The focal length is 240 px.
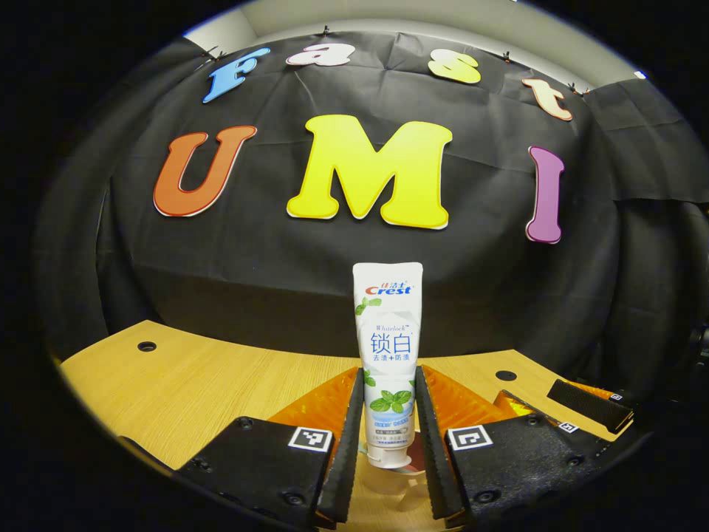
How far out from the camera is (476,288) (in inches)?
19.48

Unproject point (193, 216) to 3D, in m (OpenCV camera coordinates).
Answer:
(-0.389, -0.130, 0.453)

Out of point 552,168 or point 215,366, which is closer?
point 215,366

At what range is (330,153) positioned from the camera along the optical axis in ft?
1.54

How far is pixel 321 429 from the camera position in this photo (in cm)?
7.2

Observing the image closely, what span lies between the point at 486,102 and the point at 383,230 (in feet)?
1.96

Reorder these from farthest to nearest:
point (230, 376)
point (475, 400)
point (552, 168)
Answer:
point (552, 168) → point (230, 376) → point (475, 400)

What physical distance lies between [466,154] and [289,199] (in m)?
0.43

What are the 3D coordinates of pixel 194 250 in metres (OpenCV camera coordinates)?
(-0.375, -0.040, 0.455)

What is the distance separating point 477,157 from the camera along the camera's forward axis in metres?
0.47

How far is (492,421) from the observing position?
62 millimetres

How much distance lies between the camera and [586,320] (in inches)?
16.29

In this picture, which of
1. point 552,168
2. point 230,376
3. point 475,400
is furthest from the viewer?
point 552,168

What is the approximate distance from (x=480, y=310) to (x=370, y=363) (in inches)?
19.21

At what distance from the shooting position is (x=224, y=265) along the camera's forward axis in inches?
18.29

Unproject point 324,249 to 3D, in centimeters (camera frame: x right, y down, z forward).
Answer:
(-6.2, -3.9, 48.2)

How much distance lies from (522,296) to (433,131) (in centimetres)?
53.1

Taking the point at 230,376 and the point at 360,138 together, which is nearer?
the point at 230,376

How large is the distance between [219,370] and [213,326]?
155 mm

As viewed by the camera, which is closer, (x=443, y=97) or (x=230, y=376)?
(x=230, y=376)

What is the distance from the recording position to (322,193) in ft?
1.56

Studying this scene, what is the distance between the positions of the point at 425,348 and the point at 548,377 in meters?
0.33

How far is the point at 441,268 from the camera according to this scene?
492 mm
